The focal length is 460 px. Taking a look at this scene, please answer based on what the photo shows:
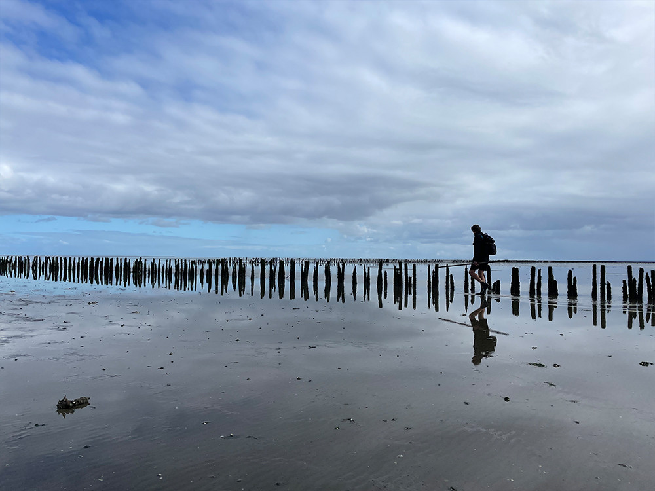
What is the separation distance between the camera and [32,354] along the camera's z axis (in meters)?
8.43

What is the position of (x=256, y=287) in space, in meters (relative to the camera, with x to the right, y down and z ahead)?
(-4.92, 2.88, 31.78)

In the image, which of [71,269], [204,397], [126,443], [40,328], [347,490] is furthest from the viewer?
[71,269]

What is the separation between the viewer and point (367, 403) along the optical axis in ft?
18.8

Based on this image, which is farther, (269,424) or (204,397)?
(204,397)

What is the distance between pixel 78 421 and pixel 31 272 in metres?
61.8

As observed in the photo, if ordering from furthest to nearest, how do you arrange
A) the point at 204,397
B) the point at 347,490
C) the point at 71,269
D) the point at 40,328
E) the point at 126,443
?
1. the point at 71,269
2. the point at 40,328
3. the point at 204,397
4. the point at 126,443
5. the point at 347,490

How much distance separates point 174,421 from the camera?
16.7 feet

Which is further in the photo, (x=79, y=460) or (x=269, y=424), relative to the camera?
(x=269, y=424)

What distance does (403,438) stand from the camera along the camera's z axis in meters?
4.61

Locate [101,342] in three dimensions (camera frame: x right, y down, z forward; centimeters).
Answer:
(-476, 204, 965)

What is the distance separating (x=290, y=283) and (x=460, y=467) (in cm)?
2814

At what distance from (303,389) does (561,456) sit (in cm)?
326

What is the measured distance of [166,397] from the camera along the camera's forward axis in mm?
5926

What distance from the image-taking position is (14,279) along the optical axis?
131 feet

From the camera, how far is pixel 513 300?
19141 mm

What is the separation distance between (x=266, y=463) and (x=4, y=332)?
9784 millimetres

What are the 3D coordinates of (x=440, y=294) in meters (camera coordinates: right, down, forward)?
(6.07, 2.62, 24.66)

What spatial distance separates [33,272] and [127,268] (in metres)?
14.7

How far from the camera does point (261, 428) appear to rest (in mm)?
4879

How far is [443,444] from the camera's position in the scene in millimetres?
4473

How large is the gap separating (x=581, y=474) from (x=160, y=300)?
19.2 meters

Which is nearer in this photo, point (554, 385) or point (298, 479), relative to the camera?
point (298, 479)
